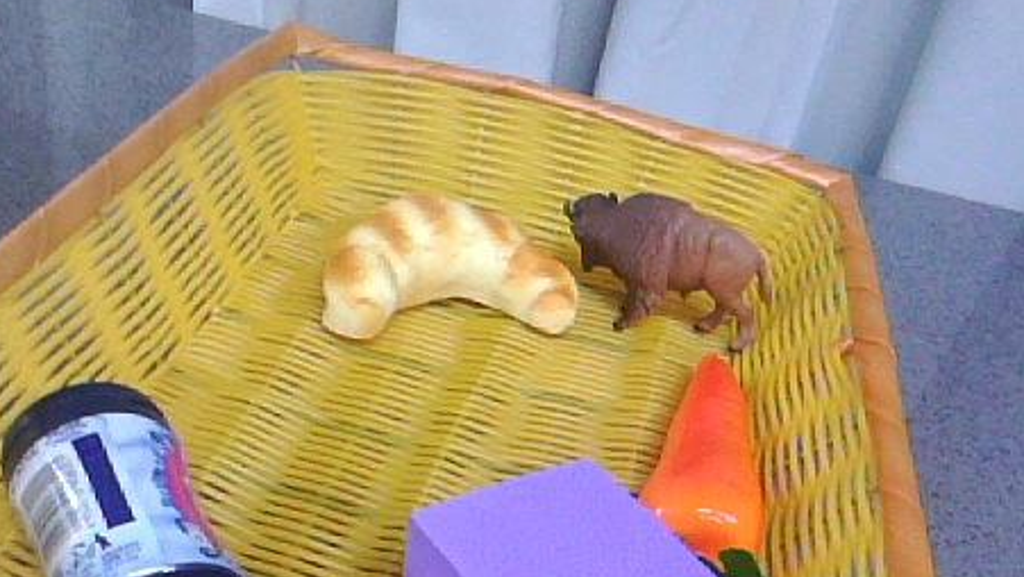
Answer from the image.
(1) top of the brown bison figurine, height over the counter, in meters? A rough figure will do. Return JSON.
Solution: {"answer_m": 0.06}
